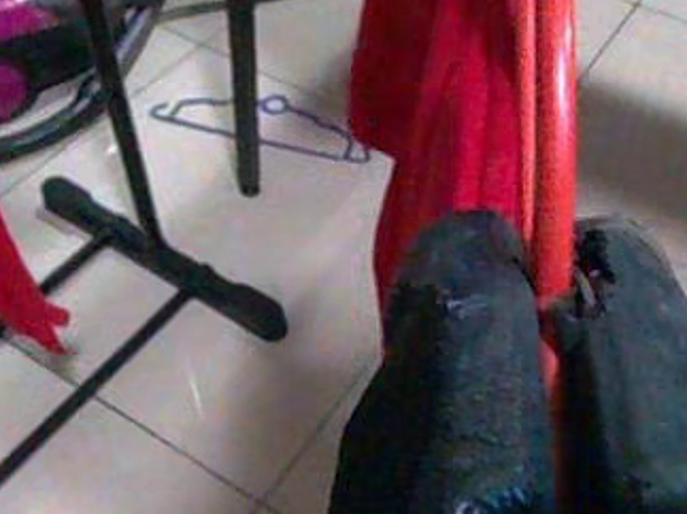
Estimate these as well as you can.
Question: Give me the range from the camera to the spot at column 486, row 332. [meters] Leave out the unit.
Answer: 0.067

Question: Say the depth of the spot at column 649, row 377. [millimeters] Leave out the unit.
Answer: 64

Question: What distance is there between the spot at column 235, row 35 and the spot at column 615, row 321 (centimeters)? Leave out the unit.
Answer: 89.9

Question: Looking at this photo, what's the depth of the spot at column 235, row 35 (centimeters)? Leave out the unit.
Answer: 92.4

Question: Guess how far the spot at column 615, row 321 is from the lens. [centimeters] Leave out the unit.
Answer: 6.9

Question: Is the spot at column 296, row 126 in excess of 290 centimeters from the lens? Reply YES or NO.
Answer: NO

